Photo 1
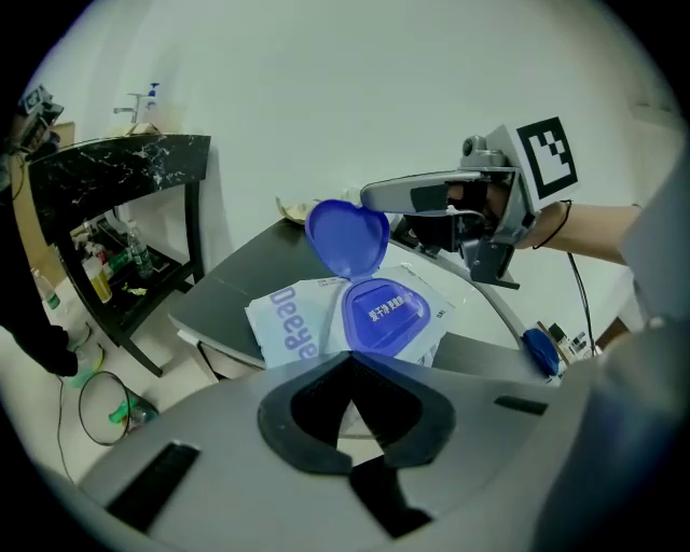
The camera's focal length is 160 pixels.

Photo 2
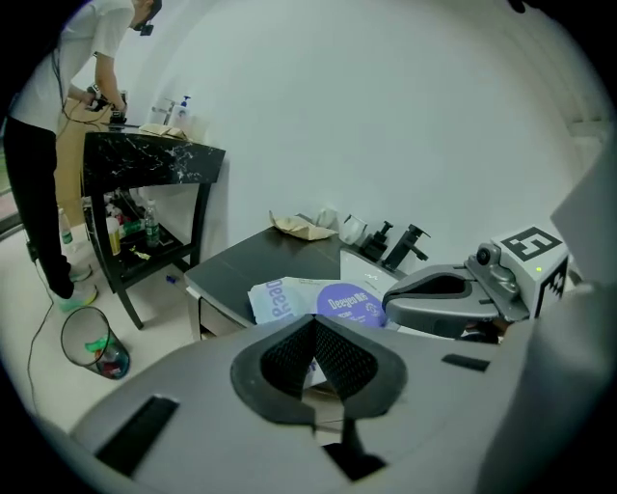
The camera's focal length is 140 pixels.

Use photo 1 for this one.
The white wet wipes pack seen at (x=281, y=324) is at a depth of 11.3 cm.
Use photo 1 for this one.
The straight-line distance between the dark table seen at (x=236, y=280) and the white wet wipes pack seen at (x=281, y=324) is 5.8 cm.
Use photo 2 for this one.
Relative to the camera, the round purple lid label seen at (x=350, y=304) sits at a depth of 15.8 cm.
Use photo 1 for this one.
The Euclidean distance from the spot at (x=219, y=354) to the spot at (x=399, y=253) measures 42.1 cm.
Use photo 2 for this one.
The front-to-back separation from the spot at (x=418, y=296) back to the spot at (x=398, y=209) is 35.2 cm.
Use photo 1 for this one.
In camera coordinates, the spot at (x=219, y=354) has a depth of 8.7 cm.
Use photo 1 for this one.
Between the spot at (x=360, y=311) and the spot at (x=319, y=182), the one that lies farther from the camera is the spot at (x=319, y=182).
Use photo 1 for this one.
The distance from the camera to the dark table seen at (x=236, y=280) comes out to 12.6 cm.
